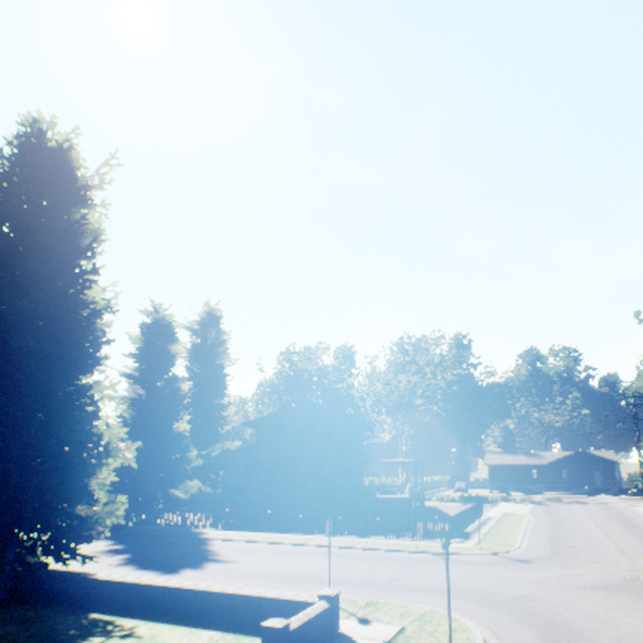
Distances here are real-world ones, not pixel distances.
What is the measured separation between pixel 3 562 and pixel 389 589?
11.3 meters

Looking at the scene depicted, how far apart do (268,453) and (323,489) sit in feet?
35.8

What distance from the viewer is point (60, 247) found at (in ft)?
55.0

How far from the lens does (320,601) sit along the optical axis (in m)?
10.7

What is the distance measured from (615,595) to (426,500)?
141 ft

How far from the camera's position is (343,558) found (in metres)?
20.2

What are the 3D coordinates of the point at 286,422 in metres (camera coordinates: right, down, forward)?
(-3.21, 9.94, 45.42)

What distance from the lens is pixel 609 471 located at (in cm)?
7367

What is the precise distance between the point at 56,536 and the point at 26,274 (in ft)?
26.9

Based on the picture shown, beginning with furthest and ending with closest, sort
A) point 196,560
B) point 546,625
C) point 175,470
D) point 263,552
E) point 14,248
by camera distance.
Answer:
point 175,470, point 263,552, point 196,560, point 14,248, point 546,625

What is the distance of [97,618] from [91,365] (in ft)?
25.2

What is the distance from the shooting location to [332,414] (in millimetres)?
45194

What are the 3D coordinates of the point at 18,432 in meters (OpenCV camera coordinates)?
(-9.56, 3.66, 15.69)

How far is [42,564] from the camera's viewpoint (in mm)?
15059

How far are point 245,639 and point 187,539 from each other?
57.6 feet

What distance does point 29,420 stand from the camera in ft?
46.3

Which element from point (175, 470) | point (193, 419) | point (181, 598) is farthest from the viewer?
point (193, 419)

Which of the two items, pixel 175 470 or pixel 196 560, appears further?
pixel 175 470

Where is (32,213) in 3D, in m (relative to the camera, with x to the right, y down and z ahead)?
(-9.37, -3.40, 16.72)

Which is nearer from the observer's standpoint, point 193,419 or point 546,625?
point 546,625

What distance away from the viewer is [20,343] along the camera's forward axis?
14.7 m

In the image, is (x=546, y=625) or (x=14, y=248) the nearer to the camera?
(x=546, y=625)

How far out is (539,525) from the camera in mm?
30848
